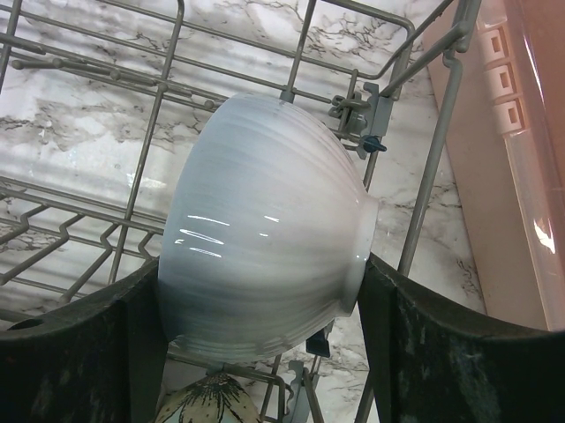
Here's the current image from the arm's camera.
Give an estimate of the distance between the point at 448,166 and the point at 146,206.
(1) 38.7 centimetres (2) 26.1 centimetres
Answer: 2
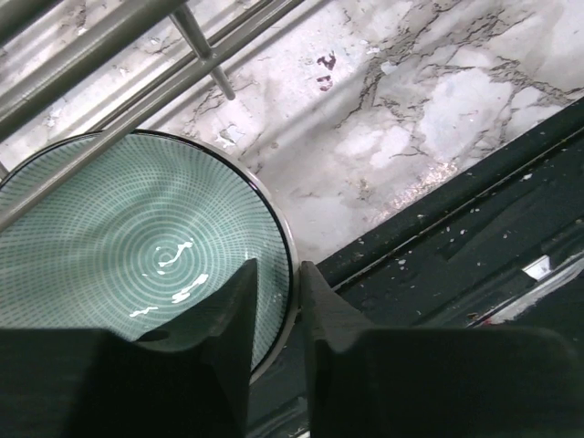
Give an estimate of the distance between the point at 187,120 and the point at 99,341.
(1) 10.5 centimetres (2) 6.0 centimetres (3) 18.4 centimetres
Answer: 3
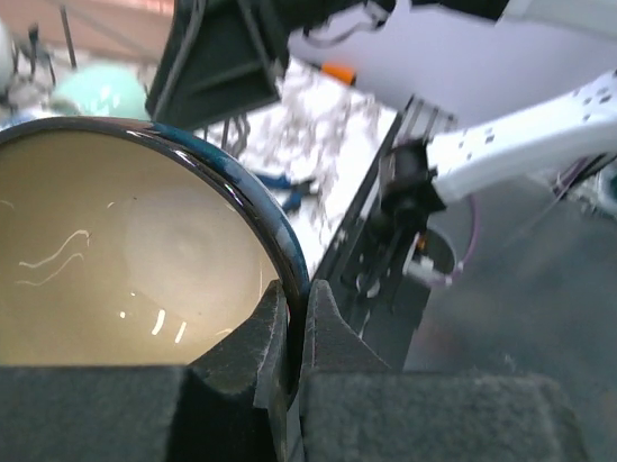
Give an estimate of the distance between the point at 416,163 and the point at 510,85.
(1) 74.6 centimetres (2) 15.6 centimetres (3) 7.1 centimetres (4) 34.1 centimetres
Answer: 4
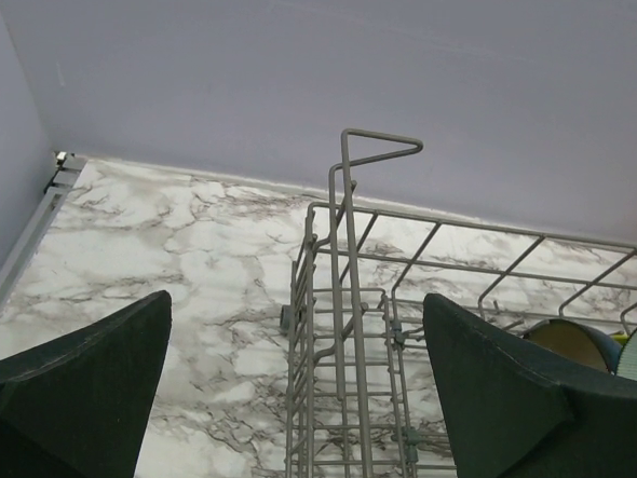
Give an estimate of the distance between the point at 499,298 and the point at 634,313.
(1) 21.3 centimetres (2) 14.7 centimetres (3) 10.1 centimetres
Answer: 1
